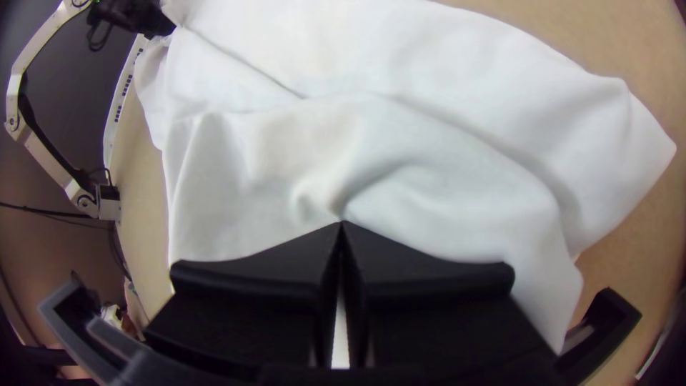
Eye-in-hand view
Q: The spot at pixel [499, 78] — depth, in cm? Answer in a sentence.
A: Along the camera's viewing axis, the spot at pixel [499, 78] is 9.5 cm out.
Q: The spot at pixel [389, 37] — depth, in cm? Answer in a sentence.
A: Along the camera's viewing axis, the spot at pixel [389, 37] is 12.3 cm out.
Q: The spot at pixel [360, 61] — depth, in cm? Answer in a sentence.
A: Along the camera's viewing axis, the spot at pixel [360, 61] is 12.9 cm out.
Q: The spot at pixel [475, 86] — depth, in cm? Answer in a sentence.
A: Along the camera's viewing axis, the spot at pixel [475, 86] is 10.2 cm out.
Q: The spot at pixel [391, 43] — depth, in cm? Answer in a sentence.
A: Along the camera's viewing axis, the spot at pixel [391, 43] is 12.2 cm out.
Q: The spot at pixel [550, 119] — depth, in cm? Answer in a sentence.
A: Along the camera's viewing axis, the spot at pixel [550, 119] is 8.1 cm out.
